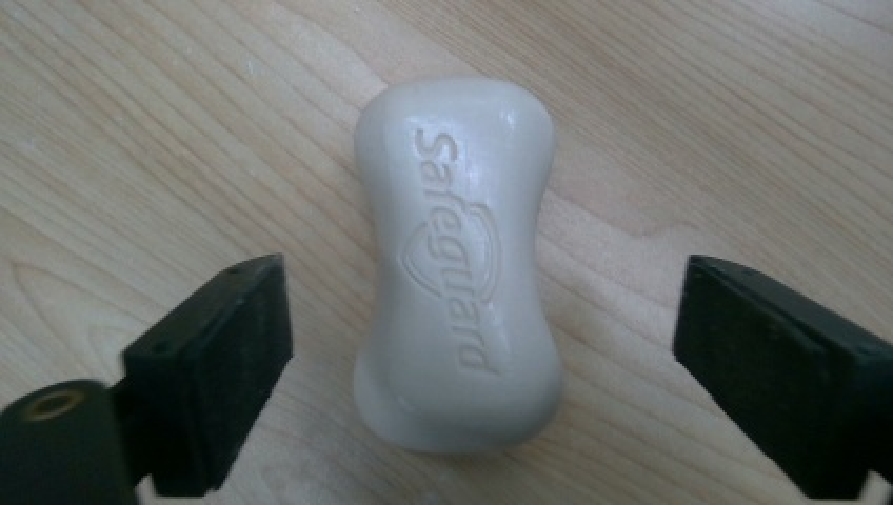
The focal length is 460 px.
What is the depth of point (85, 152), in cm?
13.9
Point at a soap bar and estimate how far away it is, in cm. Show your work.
Pixel: (458, 373)
Opposite edges: (458, 78), (458, 451)
Size in the image = 451 - 78 = 373 px
Actual size ~ 8.9 cm
Depth = focal length * actual size / size in the image = 460 * 8.9 / 373 = 11.0 cm
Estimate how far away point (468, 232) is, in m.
0.10
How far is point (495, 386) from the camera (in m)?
0.10
